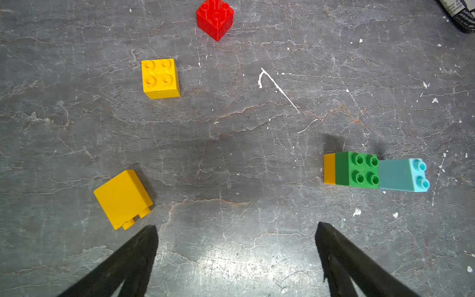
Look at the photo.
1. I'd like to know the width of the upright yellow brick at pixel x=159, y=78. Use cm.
3.3 cm.
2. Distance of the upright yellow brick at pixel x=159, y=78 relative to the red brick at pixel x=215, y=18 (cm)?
8.9 cm.
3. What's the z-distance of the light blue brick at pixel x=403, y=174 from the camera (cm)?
17.6 cm.
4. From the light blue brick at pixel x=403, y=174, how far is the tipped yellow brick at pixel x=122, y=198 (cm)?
28.1 cm.
